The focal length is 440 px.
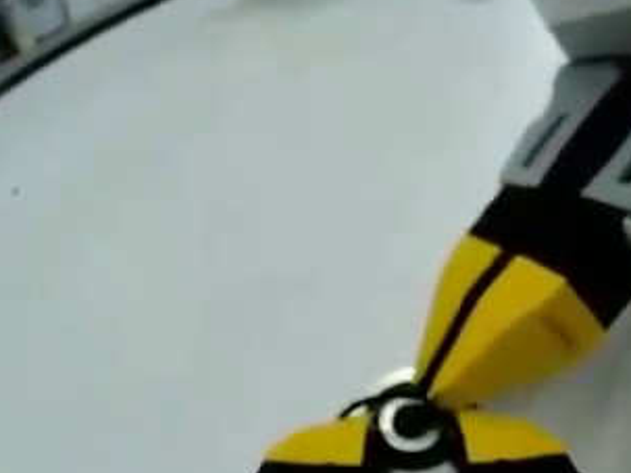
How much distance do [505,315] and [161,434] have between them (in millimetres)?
137

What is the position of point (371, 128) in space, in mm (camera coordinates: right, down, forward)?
(36, -72, 286)

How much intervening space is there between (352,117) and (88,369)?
0.758 feet

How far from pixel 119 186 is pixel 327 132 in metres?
0.160

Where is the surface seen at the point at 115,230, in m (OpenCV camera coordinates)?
(-0.130, -0.002, 0.265)

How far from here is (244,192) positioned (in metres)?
0.261

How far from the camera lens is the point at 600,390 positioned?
12.6 centimetres

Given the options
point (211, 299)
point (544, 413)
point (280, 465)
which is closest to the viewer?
point (280, 465)

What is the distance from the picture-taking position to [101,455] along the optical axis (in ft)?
0.502

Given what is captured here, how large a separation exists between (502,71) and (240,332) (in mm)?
282

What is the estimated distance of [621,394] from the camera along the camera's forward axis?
12.1cm

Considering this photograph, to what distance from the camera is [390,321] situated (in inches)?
6.80

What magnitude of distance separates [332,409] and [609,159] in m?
0.122

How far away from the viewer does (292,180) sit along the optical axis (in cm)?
26.0

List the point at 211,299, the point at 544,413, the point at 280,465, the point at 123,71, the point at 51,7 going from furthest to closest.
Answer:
the point at 51,7, the point at 123,71, the point at 211,299, the point at 544,413, the point at 280,465

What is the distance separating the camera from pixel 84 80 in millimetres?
593

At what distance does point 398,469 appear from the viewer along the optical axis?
118mm

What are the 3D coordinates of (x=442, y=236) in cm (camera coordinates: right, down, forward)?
(5.9, 0.0, 20.0)

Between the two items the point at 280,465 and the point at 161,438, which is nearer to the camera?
the point at 280,465

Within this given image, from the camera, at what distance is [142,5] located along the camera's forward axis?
2.170 m

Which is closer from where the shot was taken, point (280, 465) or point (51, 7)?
point (280, 465)

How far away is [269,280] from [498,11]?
0.434 meters

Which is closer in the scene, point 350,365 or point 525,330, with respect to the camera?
point 525,330
